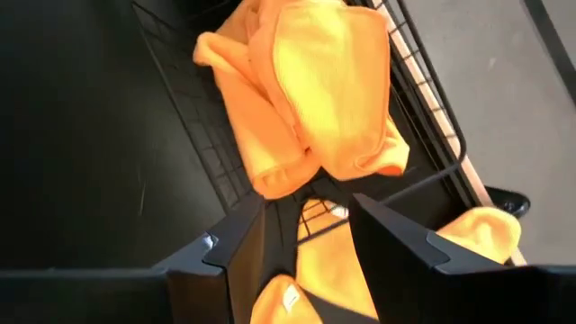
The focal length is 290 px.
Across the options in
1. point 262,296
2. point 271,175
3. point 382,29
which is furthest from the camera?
point 262,296

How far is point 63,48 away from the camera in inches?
14.36

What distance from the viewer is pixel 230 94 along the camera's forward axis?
0.329 m

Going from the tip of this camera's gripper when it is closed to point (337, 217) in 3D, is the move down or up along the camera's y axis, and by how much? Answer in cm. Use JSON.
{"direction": "down", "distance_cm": 5.3}

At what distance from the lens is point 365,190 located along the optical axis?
0.386 m

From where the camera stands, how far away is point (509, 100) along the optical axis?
50.06 inches

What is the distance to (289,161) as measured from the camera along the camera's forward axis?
343 millimetres

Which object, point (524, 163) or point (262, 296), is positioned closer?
point (262, 296)

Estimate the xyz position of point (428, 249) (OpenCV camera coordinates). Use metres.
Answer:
(0.032, 0.020, 0.065)

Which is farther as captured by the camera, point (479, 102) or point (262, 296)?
point (479, 102)

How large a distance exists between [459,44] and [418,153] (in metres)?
1.144

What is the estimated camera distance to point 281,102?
30.8cm

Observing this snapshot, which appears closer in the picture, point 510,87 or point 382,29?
point 382,29

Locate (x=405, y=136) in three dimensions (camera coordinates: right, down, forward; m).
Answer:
(0.156, -0.033, 0.386)

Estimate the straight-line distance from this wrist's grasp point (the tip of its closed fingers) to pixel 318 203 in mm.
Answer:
276

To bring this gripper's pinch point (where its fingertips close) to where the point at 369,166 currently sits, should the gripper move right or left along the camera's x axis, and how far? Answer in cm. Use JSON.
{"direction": "right", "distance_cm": 7.5}

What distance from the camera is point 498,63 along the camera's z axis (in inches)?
49.78

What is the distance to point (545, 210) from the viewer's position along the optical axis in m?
1.293

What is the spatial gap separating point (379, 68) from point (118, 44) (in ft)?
1.051

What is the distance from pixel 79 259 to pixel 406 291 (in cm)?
42.9

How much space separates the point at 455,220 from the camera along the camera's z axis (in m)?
0.372

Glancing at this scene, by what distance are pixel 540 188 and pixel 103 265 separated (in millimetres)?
1643

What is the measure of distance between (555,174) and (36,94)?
1.782 meters

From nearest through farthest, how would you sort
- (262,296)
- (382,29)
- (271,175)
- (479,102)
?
(382,29) → (271,175) → (262,296) → (479,102)

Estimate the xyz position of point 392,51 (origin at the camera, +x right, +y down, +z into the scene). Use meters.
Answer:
(0.135, -0.140, 0.372)

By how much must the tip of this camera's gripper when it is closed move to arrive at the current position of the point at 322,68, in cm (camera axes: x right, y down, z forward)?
(2.5, -11.2, 18.7)

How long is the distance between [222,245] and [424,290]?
0.147 ft
